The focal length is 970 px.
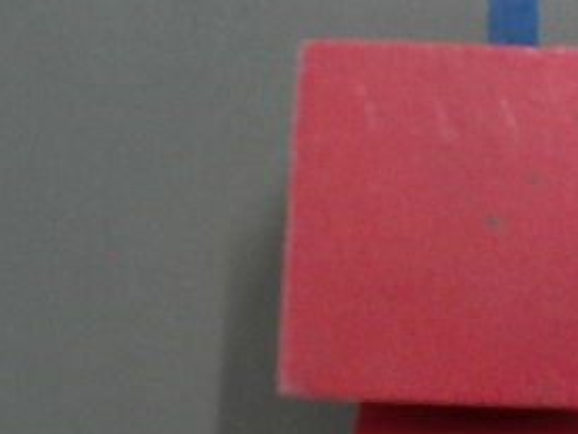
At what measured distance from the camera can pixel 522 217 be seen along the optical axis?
0.438 feet

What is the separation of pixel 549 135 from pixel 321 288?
3.9 cm

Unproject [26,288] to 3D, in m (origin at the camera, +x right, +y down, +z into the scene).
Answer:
(-0.050, 0.013, 0.196)

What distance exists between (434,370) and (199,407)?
0.221 feet

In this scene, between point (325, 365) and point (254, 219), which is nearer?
point (325, 365)

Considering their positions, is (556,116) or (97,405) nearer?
(556,116)

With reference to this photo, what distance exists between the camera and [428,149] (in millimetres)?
137

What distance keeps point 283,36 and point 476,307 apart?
8.0 centimetres

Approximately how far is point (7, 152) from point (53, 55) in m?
0.02

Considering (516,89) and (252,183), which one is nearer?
(516,89)

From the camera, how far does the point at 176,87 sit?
0.638ft

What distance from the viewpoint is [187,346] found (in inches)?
7.50

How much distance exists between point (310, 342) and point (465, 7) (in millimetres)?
83

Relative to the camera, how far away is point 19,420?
19.4cm

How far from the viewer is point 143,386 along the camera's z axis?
0.627 ft

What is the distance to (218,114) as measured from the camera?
0.633 ft

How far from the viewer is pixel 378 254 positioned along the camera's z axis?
0.14 m

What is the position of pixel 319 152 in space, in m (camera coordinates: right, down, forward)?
(0.004, -0.009, 0.139)

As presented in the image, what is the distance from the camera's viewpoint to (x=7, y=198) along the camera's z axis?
19.8cm

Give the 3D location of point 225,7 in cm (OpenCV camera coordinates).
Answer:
(-1.3, -4.2, 19.4)
